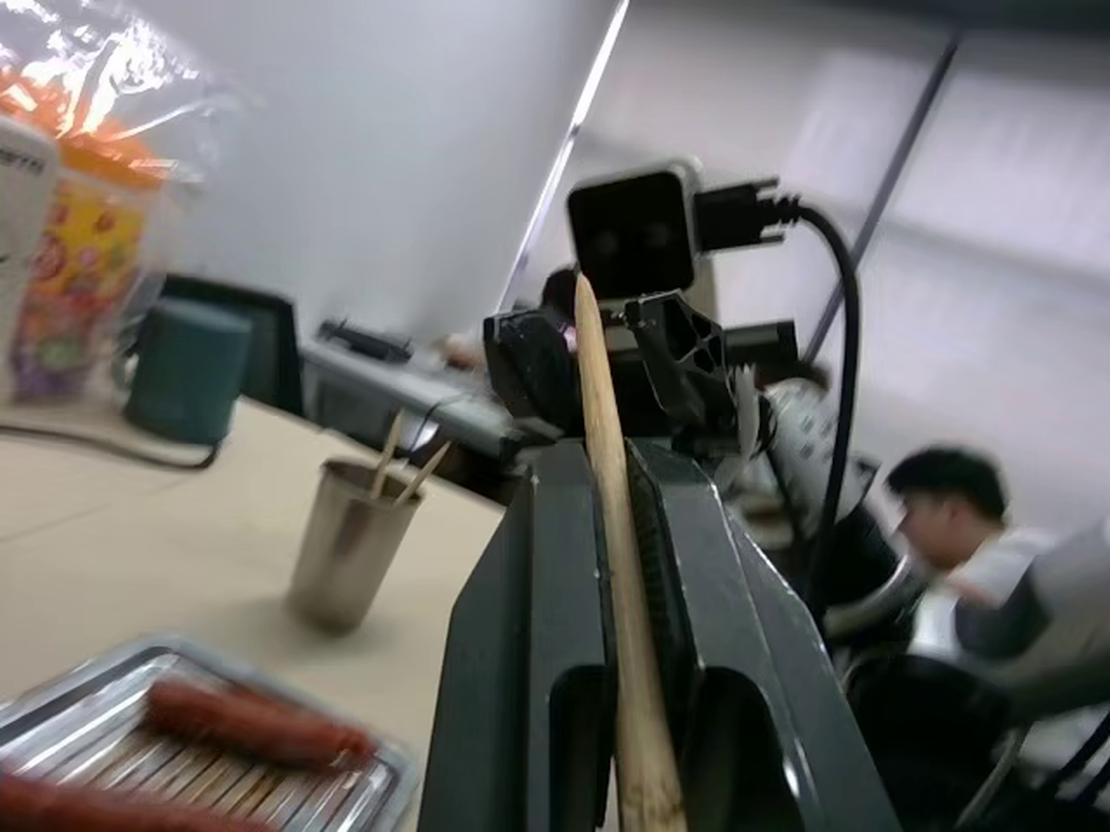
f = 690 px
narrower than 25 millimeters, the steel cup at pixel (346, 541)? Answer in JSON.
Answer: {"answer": false}
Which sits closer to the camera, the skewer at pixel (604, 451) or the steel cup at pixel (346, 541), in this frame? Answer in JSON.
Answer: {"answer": "skewer"}
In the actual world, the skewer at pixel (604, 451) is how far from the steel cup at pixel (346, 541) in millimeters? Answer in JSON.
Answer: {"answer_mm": 330}
